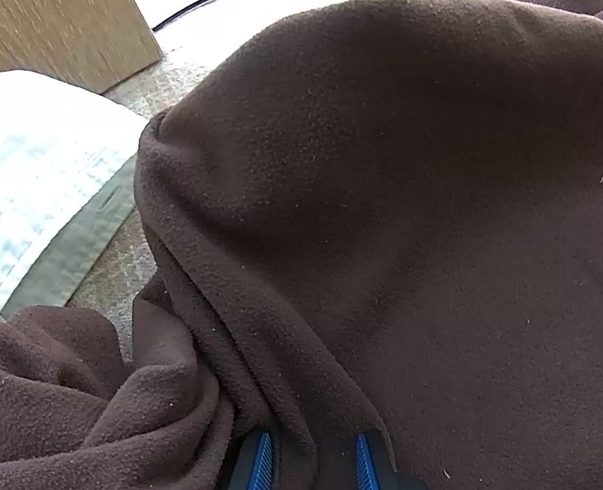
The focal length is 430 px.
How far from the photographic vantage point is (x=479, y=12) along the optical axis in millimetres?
119

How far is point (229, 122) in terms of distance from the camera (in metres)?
0.124

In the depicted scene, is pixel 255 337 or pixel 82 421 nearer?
pixel 82 421

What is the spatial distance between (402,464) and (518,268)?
0.080 m

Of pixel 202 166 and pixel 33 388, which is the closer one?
pixel 33 388

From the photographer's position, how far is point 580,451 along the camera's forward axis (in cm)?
10.7

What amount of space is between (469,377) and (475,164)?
0.242 feet

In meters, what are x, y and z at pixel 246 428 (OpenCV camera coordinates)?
(-0.016, 0.052, 0.113)

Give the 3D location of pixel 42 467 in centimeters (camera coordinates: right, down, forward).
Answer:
(-5.6, 4.4, 6.9)

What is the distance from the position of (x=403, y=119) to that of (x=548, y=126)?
2.50 inches

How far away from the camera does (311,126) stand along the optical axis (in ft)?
0.402

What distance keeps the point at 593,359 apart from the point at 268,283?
0.117 metres

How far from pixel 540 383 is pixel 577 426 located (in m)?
0.021

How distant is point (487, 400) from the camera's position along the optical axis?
0.123 meters

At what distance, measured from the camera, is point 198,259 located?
0.121 meters

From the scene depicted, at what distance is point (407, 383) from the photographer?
12.8cm

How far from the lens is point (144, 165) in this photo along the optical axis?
127 mm

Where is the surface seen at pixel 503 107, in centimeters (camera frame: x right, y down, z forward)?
(7.0, -5.2, 13.4)

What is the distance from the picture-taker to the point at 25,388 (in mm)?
83

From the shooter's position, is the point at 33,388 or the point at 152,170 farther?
the point at 152,170
